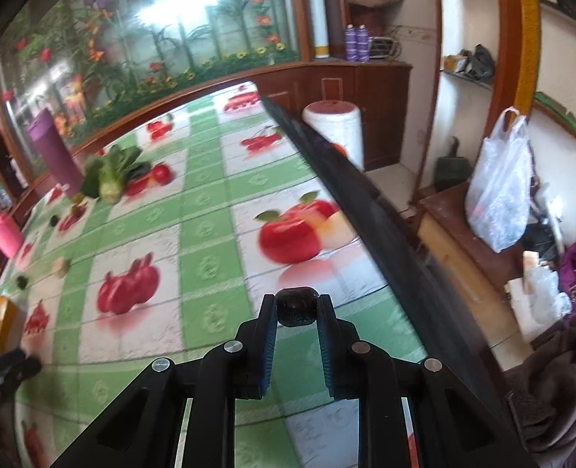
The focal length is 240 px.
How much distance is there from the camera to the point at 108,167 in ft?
0.966

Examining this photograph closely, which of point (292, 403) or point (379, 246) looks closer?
point (292, 403)

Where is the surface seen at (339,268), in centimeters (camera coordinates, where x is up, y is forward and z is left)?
(-2.6, 17.9, -3.9)

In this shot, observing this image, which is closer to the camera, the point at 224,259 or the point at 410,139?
the point at 224,259

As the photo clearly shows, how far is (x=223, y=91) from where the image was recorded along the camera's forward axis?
0.434 metres

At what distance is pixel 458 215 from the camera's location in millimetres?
716

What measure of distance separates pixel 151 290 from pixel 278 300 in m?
0.137

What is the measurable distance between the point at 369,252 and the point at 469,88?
44.61 inches

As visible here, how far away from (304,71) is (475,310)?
4.395 ft

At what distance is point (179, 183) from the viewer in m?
0.299

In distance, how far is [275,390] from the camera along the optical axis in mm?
124

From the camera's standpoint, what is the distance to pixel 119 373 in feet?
0.437

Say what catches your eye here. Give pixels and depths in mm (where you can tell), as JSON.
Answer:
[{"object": "white plastic bag", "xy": [497, 186]}, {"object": "small dark fruit", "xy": [296, 306], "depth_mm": 117}]

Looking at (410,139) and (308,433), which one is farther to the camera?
(410,139)

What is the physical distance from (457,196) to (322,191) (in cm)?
84.7

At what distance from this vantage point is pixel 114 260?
21.8 cm

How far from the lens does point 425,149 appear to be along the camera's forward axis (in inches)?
39.16

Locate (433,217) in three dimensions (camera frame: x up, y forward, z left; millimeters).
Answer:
(61, 743, -523)
